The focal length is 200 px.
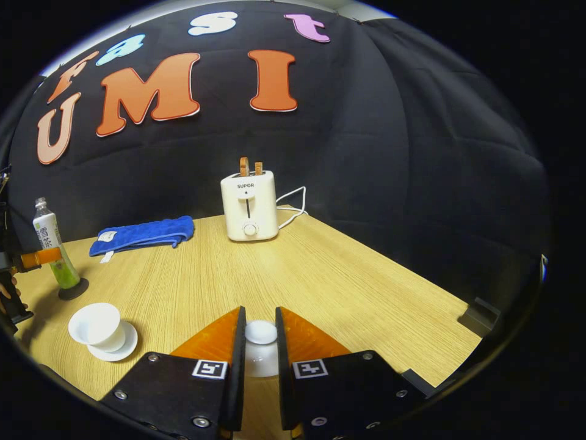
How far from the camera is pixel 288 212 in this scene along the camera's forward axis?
70.6 centimetres

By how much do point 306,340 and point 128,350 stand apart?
0.191 metres

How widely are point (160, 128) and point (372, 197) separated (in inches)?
32.04

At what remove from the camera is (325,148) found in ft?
2.435

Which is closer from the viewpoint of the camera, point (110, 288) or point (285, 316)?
point (285, 316)

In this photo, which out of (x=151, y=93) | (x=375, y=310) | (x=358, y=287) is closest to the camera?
(x=375, y=310)

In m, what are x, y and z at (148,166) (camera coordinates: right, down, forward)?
(-0.450, -0.203, 0.475)

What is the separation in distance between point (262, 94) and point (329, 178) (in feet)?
1.516

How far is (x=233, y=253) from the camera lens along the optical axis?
1.312ft

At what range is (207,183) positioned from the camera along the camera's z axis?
59.8 cm

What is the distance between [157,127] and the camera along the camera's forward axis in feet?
1.438

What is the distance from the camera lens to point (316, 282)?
0.297 m

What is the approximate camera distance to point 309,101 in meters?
0.624

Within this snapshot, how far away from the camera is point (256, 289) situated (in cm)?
27.7

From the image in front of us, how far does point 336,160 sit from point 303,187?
0.202 m

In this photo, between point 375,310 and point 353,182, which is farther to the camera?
point 353,182

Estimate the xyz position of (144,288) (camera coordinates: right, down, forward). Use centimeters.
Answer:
(-25.2, 13.8, 24.7)

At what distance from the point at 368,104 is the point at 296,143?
37.6 centimetres

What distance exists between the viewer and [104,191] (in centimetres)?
41.8

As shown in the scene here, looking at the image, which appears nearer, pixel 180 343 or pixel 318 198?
pixel 180 343

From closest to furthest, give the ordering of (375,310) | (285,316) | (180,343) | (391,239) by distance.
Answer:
(285,316)
(180,343)
(375,310)
(391,239)

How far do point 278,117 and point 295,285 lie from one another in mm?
615

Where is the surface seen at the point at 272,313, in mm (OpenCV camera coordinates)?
(-22, 137, 226)
